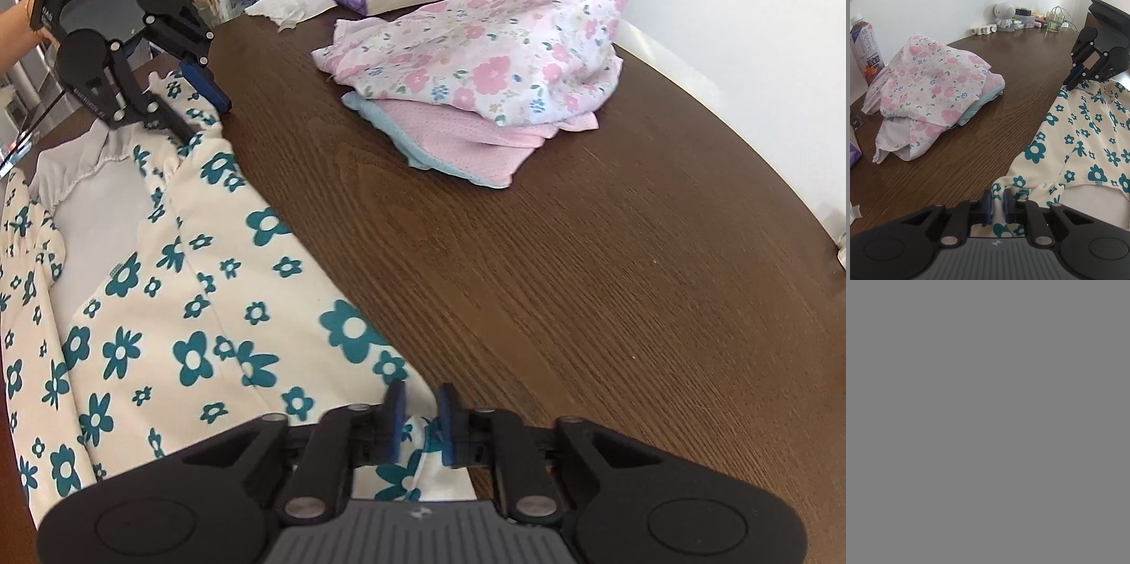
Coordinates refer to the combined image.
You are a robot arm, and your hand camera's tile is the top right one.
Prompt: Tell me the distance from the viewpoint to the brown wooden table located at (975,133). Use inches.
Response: 8.7 inches

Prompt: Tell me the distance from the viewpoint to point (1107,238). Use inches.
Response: 1.8 inches

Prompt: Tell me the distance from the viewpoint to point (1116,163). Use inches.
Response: 7.2 inches

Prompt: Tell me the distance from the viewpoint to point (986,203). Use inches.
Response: 4.2 inches

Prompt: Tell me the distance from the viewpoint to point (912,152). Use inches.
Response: 7.3 inches

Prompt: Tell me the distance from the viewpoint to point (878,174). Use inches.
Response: 7.1 inches

